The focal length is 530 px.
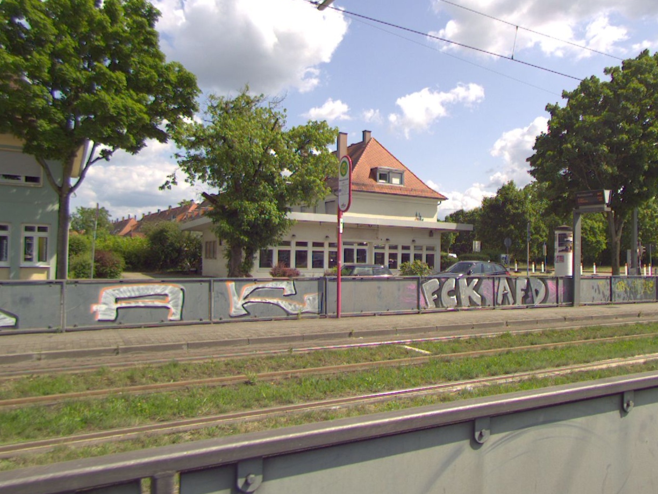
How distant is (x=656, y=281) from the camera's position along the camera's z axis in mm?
17913

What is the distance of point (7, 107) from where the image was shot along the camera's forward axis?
58.1 feet

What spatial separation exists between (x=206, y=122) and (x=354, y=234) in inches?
440

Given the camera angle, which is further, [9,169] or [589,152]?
[589,152]

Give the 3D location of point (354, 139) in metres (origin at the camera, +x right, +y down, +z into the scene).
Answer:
(2.38, -9.29, 47.58)

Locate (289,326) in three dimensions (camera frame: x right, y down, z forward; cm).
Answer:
(-72, 142, 987)

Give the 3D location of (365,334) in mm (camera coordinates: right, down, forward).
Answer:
(703, 1596, 10064)

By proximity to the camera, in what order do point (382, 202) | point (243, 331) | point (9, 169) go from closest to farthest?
point (243, 331)
point (9, 169)
point (382, 202)

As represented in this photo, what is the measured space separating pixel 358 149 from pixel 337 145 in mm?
3695

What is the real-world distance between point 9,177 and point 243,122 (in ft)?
32.9

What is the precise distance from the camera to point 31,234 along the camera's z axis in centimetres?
2309

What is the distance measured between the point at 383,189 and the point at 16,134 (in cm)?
2770

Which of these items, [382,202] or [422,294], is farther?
[382,202]

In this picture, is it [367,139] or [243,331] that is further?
[367,139]

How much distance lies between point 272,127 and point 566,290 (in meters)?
14.9

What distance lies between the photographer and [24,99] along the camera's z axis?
54.4ft

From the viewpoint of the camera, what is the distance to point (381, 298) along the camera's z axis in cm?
1264

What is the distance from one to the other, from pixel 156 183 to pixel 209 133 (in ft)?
13.5

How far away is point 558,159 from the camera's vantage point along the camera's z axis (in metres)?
30.0

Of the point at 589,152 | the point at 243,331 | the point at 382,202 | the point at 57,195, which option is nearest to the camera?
the point at 243,331

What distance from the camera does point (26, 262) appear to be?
23.0 meters

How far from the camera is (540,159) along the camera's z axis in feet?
95.0

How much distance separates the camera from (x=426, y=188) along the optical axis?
4424 centimetres
